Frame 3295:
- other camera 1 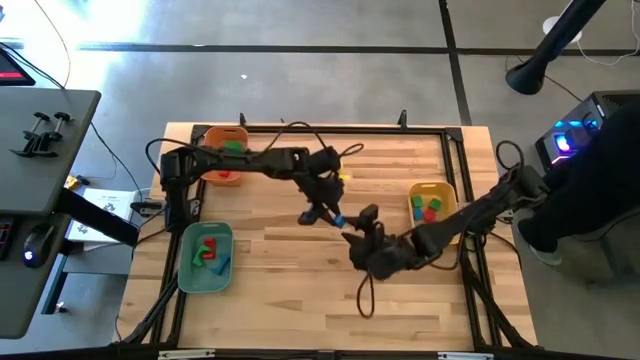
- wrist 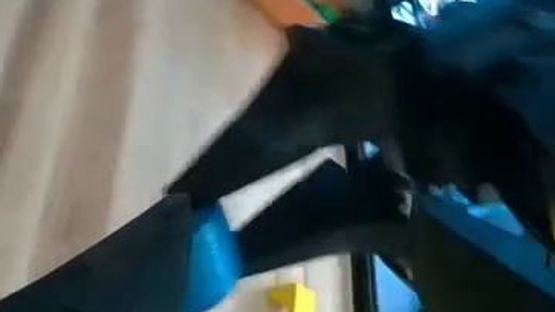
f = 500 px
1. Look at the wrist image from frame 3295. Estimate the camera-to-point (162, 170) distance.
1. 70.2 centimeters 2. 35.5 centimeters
2
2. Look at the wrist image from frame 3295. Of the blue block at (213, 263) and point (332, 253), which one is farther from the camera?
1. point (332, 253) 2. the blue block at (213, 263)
1
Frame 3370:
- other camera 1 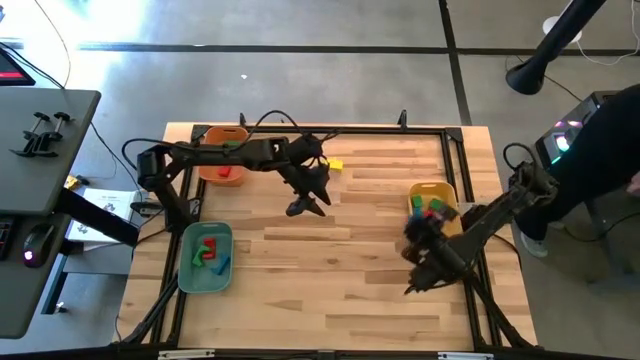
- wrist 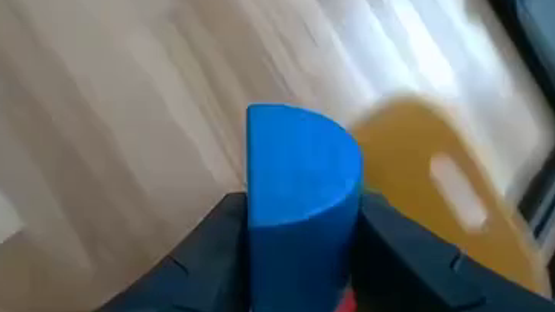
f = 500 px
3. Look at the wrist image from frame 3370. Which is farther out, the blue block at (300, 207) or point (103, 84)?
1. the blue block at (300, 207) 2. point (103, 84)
2
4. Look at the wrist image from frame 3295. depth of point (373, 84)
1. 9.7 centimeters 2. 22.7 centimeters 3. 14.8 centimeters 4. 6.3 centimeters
3
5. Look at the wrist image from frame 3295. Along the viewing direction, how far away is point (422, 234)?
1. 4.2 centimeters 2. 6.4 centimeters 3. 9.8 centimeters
3
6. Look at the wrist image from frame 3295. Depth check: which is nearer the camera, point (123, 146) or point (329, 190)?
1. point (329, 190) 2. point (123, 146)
1
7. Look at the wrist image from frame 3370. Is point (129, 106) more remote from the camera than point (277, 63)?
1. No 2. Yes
1
